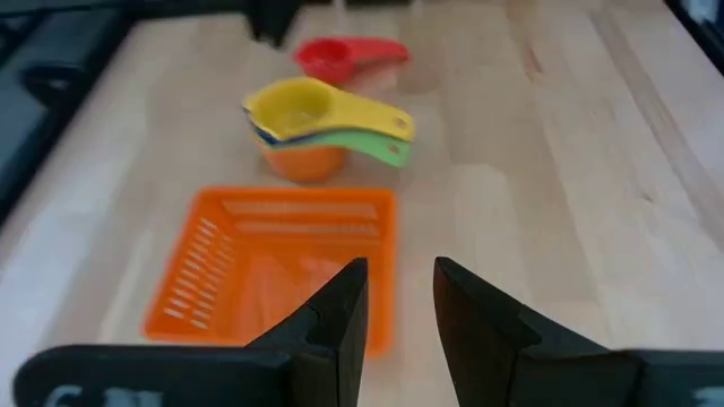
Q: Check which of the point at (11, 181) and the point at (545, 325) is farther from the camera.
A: The point at (11, 181).
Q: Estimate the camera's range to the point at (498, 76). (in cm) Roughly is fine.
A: Approx. 40 cm.
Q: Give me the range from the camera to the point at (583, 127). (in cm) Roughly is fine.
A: Approx. 35 cm.
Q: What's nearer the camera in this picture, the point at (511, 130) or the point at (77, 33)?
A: The point at (511, 130).
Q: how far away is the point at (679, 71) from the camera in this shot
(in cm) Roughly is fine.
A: Approx. 38 cm.
